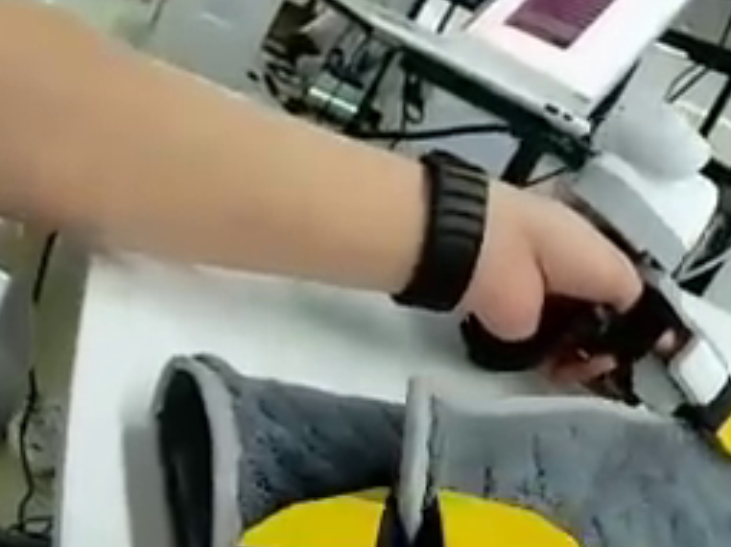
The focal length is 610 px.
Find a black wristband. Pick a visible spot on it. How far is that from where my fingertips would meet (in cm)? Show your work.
Where the fingertips would meet: at (444, 462), depth ≈ 12.8 cm
Black wristband: at (453, 185), depth ≈ 24.1 cm
Forward = object depth - fingertip depth = 24.1 - 12.8 = 11.3 cm
Right of the fingertips ≈ 1.2 cm
Down from the fingertips ≈ -6.6 cm
Straight-line distance = sqrt(forward^2 + right^2 + down^2) = sqrt(11.3^2 + 1.2^2 + (-6.6)^2) = 13.1 cm
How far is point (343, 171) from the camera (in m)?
0.23
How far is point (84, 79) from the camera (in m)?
0.19
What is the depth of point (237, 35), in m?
3.37
